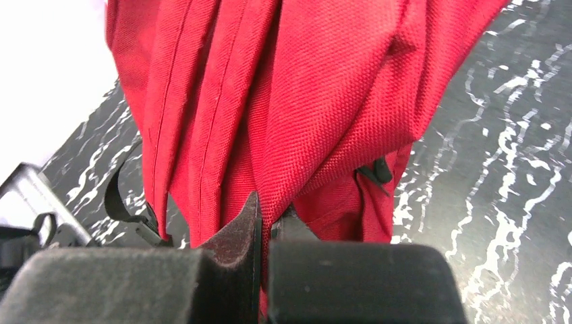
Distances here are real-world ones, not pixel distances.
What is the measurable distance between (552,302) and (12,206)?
2.729 ft

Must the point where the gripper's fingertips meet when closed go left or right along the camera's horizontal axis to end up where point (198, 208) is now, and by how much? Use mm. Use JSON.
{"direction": "left", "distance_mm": 42}

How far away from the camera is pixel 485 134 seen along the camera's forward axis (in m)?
0.34

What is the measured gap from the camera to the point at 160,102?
0.17 m

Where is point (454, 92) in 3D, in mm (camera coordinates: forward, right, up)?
(375, 218, 93)

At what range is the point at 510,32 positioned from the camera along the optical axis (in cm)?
38.3

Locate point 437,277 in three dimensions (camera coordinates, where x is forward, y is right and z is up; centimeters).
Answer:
(3.2, 1.6, -1.2)

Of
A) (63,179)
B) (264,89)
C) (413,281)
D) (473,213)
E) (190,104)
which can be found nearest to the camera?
(413,281)

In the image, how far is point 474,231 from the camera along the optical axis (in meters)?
0.31

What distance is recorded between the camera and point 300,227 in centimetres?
9.4

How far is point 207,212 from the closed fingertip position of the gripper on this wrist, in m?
0.04

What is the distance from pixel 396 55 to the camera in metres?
0.09

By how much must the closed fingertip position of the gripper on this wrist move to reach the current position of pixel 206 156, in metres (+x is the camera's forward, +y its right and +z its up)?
(0.000, -0.033, 0.022)

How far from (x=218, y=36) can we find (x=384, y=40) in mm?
81

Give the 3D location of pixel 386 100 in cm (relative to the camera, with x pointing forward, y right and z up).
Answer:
(9.6, 3.3, 2.1)

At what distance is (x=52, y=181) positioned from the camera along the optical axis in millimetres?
549

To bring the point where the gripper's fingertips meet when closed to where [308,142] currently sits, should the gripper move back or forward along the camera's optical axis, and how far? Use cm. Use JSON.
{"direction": "back", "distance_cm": 4.8}

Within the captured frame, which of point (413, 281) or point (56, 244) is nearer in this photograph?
point (413, 281)

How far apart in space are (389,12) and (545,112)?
36.5 cm

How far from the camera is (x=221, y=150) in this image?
14.1cm

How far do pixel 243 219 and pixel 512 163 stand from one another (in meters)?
0.35

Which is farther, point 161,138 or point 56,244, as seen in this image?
point 56,244

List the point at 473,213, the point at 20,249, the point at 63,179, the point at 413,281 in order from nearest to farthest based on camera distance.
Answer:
the point at 413,281 < the point at 473,213 < the point at 20,249 < the point at 63,179

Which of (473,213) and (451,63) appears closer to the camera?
(451,63)

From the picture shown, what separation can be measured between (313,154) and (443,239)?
0.924 ft

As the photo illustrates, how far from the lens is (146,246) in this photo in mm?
431

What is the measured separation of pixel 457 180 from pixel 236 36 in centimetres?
31.1
